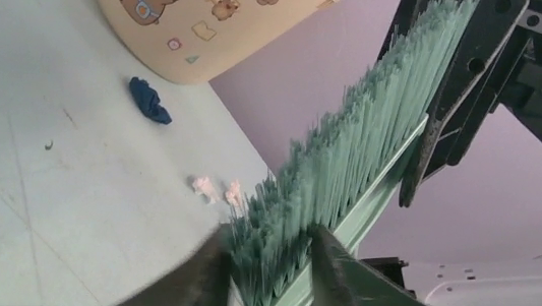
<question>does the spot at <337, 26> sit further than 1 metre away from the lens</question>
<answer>No.</answer>
